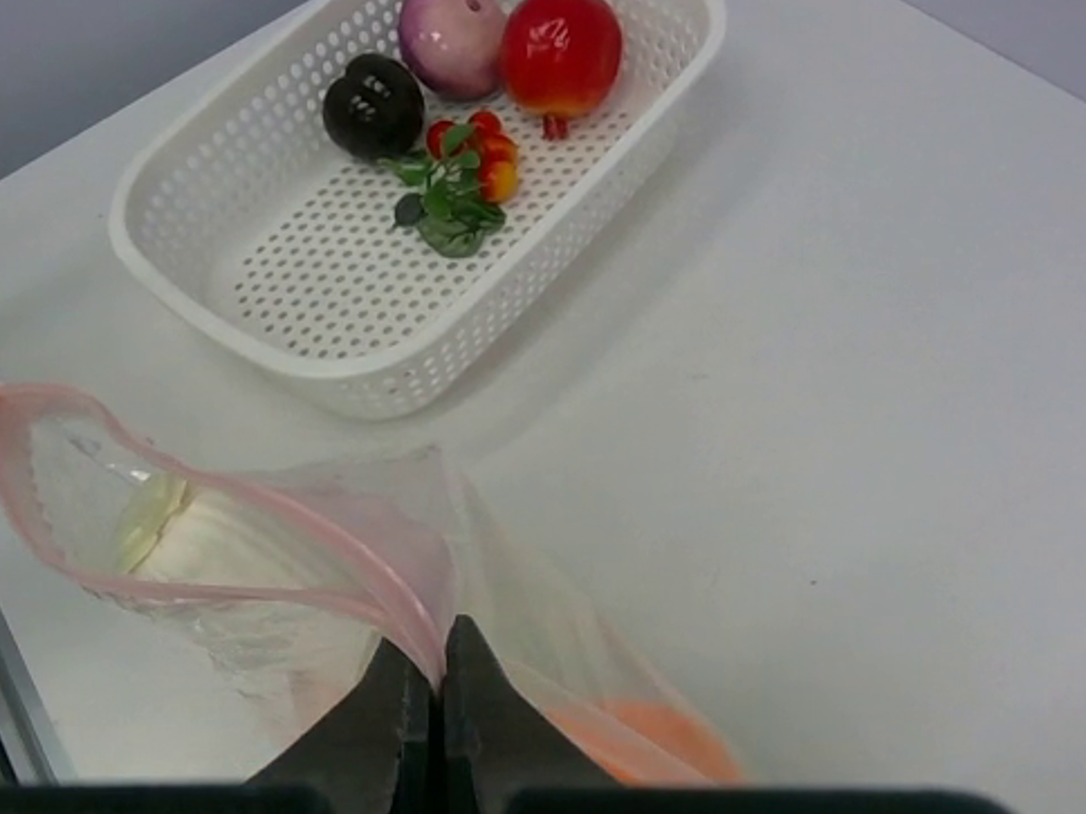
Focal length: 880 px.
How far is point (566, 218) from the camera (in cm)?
45.0
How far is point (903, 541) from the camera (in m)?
0.431
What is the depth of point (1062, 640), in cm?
39.9
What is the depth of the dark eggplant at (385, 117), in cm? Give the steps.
Physical size ~ 6.1 cm
Edges: (336, 78), (414, 140)
Size in pixels = sqrt((414 - 336)**2 + (140 - 78)**2) = 100 px
Distance = focal length * physical size / size in pixels = 880 * 6.1 / 100 = 53.7 cm
